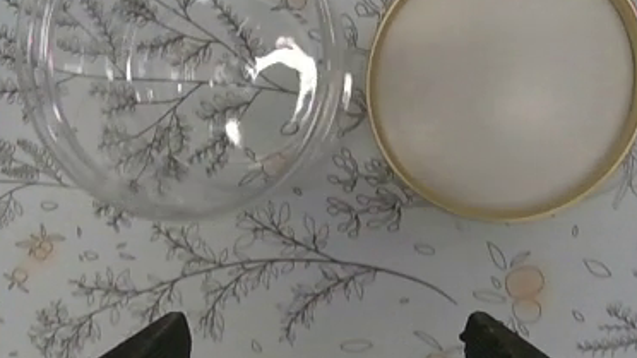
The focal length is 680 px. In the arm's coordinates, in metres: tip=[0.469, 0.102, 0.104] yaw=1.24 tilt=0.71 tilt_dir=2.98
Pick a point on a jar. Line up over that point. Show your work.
Jar: at (185, 47)
Going straight down, the gripper lands at: (363, 254)
Offset right in the picture ≈ -0.060 m
Offset up in the picture ≈ 0.070 m
Picture right, in the arm's axes = (cos(yaw), sin(yaw)) = (cos(1.24), sin(1.24)) = (0.325, 0.946)
Picture up, in the arm's axes = (-sin(yaw), cos(yaw)) = (-0.946, 0.325)
Move = offset right × picture right + offset up × picture up = -0.060 × (0.325, 0.946) + 0.070 × (-0.946, 0.325) = (-0.086, -0.034) m
Goal = tip + move = (0.469, 0.102) + (-0.086, -0.034) = (0.383, 0.068) m
Distance to move = √((-0.086)² + (-0.034)²) = 0.092 m
Already lined up (within 0.02 m)? 0.092 ≥ 0.02, so no
